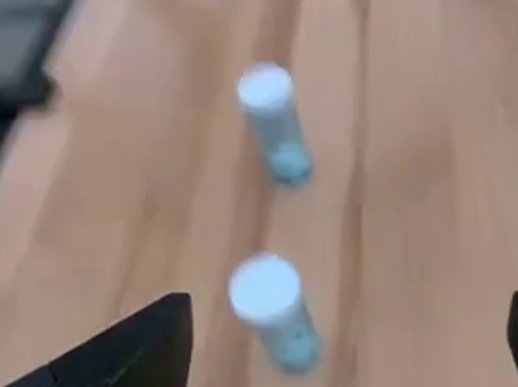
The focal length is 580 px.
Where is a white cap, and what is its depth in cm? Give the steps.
Location: (265, 289)
Edge pixels: (265, 254), (265, 327)
Apparent size = 327 - 254 = 73 px
True size ≈ 2.8 cm
Distance = focal length * true size / apparent size = 580 * 2.8 / 73 = 22.2 cm
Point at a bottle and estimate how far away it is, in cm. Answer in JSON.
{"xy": [265, 88], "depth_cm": 26.7}
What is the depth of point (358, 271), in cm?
27.4
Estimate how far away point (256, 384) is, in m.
0.25
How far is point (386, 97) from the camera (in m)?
0.33
